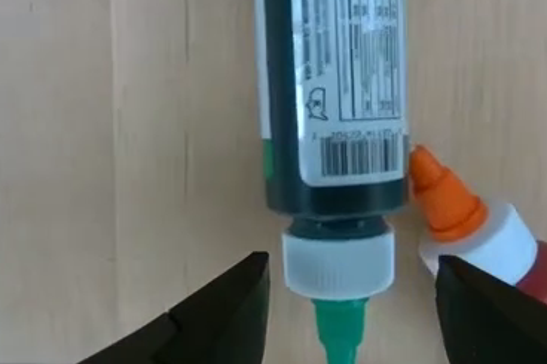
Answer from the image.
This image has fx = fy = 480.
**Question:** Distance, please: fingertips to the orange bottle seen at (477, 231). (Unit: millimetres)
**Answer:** 37 millimetres.

